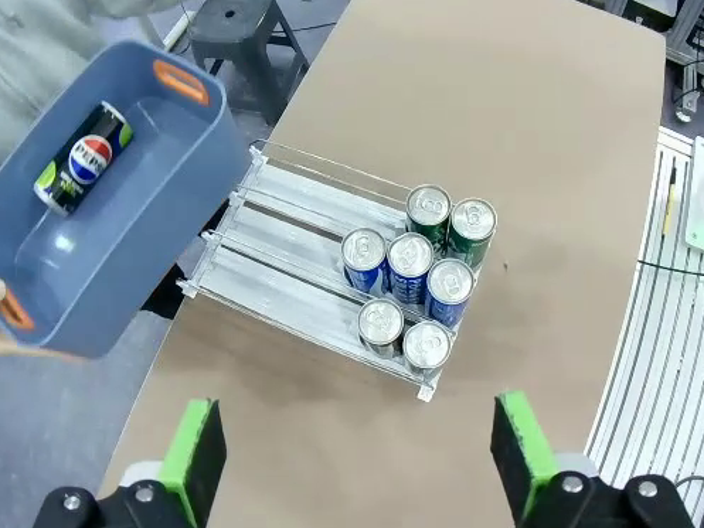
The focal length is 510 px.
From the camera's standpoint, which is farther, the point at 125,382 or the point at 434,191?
the point at 125,382

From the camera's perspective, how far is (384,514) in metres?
0.602

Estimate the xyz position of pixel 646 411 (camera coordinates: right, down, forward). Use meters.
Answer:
(0.481, 0.246, 0.716)

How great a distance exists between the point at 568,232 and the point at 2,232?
2.504ft

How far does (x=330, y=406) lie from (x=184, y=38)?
6.505 feet

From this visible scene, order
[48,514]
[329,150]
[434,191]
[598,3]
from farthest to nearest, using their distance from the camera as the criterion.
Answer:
1. [598,3]
2. [329,150]
3. [434,191]
4. [48,514]

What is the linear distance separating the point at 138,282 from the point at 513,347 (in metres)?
0.474

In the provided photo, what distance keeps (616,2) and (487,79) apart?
1.302 meters

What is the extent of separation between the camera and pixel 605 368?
0.626m

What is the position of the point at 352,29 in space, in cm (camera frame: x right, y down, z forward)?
(-0.1, -41.9, 84.5)

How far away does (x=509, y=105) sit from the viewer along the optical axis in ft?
2.507

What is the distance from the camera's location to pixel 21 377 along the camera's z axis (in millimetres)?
1634

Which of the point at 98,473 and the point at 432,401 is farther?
the point at 98,473

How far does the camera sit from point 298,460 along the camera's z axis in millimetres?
634

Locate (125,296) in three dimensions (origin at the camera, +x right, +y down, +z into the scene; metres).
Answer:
(-0.246, 0.037, 0.517)

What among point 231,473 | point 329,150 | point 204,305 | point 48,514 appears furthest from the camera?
point 329,150

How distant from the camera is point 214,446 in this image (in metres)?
0.132

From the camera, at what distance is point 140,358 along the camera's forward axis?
1.618 m

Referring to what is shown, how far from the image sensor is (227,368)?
2.237 feet

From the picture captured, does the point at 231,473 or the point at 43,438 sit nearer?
the point at 231,473

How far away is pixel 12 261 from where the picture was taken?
0.551 m

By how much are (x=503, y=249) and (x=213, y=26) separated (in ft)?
4.317

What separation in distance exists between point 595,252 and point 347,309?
36.4 centimetres
